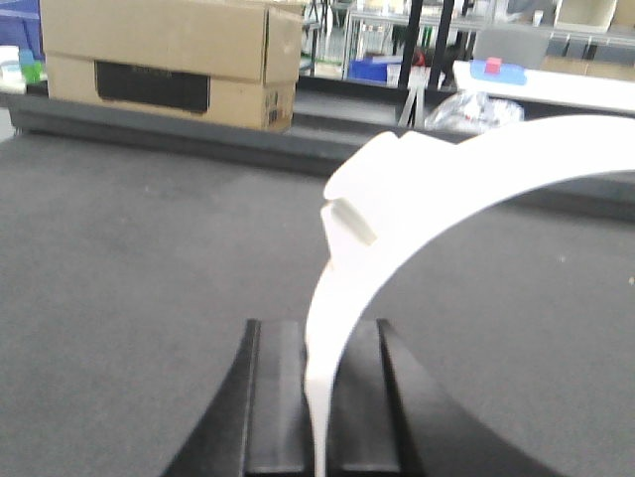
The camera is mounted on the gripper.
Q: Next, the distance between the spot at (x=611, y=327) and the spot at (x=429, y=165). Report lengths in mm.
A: Estimated: 632 millimeters.
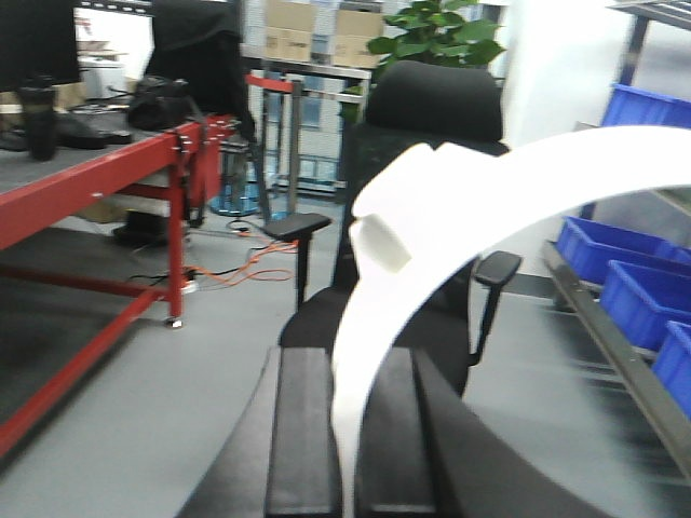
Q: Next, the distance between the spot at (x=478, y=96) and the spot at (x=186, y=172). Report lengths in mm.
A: Estimated: 1067 millimeters.
